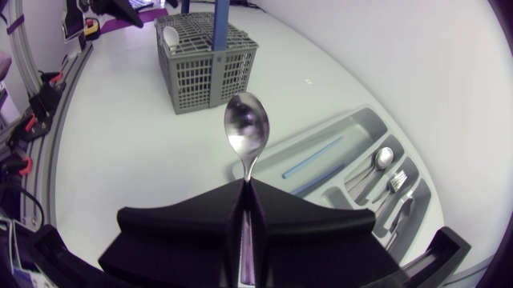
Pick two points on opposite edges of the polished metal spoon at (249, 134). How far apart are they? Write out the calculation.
Actual size ≈ 2.4 cm
Edges: (229, 141), (269, 128)
Size in pixels = √((269 - 229)² + (141 - 128)²) = 42 px
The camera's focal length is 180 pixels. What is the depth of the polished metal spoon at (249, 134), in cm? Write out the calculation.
Distance from the camera = focal length · actual size / size in pixels = 180 · 2.4 / 42 = 10.3 cm
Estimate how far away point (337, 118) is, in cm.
30.4
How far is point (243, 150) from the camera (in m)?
0.105
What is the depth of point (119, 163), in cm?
22.8
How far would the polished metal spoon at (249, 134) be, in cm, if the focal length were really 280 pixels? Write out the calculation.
Distance from the camera = focal length · actual size / size in pixels = 280 · 2.4 / 42 = 16.0 cm
